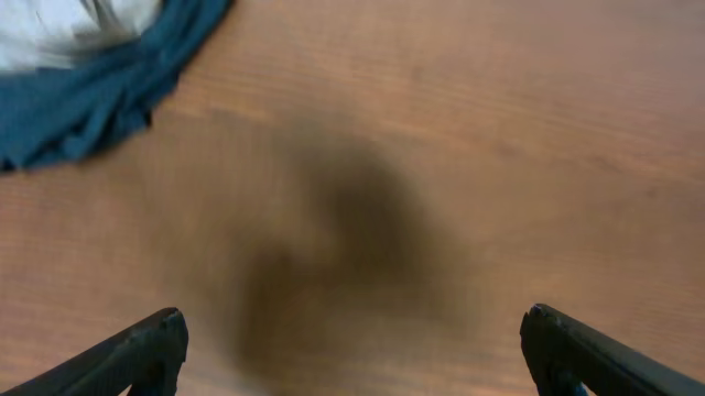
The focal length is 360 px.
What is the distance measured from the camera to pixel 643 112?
318 mm

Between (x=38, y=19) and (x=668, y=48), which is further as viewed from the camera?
(x=668, y=48)

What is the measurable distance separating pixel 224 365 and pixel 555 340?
0.17 m

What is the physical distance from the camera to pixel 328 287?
0.22 meters

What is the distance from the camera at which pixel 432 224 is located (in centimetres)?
24.7

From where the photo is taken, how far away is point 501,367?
0.21 m

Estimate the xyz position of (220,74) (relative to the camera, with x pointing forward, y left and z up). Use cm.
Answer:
(28.3, 10.6, 9.9)

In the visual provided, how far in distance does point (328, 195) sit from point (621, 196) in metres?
0.23

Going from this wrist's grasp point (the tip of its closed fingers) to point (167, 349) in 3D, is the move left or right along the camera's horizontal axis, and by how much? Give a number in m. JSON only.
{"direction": "left", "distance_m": 0.045}

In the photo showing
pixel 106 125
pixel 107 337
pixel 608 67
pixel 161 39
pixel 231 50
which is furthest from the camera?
pixel 608 67

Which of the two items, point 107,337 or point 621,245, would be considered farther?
point 621,245

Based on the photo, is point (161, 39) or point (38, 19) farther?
point (161, 39)

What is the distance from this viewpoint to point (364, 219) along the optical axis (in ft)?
0.80

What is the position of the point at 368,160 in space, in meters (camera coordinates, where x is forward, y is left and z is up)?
(0.264, -0.010, 0.028)

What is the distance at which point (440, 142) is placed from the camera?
10.94 inches

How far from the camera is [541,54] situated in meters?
0.34

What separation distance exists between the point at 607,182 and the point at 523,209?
0.267 feet

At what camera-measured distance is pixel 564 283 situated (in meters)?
0.24

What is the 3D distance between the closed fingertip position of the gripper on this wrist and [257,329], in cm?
13.1

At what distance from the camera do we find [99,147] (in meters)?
0.24

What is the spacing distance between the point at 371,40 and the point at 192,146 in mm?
179

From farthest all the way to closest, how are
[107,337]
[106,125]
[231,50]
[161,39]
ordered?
1. [231,50]
2. [161,39]
3. [106,125]
4. [107,337]

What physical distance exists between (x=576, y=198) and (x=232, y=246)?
25.1cm

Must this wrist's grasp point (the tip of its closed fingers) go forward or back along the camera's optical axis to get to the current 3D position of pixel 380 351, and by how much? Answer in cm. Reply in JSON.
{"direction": "forward", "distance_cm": 11.3}

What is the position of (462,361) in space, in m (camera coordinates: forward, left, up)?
(0.211, -0.063, -0.097)

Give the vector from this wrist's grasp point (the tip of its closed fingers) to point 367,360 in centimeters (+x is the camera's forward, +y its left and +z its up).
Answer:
(11.0, -0.8, -5.9)
